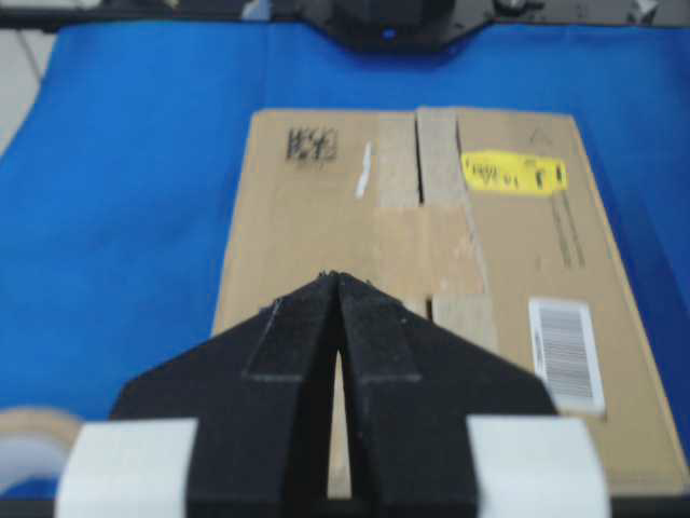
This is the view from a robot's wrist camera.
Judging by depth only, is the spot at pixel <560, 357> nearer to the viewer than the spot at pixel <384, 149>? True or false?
true

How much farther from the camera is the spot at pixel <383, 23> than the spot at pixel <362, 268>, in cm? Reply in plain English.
Behind the spot at pixel <362, 268>, at a greater camera distance, sits the spot at pixel <383, 23>, by 33.8 cm.

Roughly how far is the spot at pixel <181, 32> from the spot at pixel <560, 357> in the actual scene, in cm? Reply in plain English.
The distance of the spot at pixel <181, 32> from the spot at pixel <560, 357> is about 54.6 cm.

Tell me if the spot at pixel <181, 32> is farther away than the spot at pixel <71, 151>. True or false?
true

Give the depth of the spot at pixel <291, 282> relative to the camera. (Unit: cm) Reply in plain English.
In camera coordinates, the spot at pixel <291, 282> has a depth of 35.5 cm.

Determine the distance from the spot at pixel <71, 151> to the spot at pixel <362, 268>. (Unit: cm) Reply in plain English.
The segment joining the spot at pixel <71, 151> and the spot at pixel <362, 268> has a length of 34.5 cm.

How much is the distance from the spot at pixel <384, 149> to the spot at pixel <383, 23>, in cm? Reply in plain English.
The segment joining the spot at pixel <384, 149> and the spot at pixel <383, 23> has a length of 33.0 cm.

